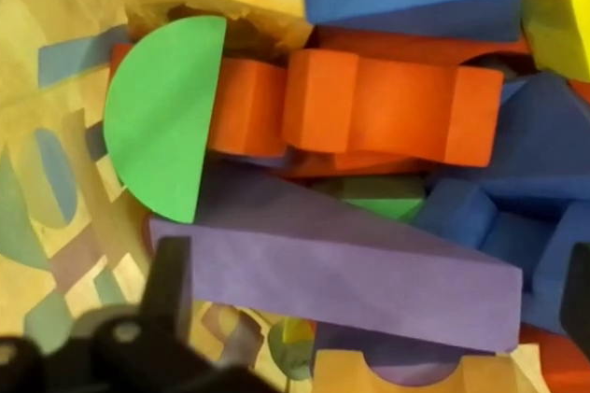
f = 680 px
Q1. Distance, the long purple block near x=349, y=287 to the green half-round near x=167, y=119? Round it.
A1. 4 in.

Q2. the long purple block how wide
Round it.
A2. 2 in.

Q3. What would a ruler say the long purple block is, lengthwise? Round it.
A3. 6 in.

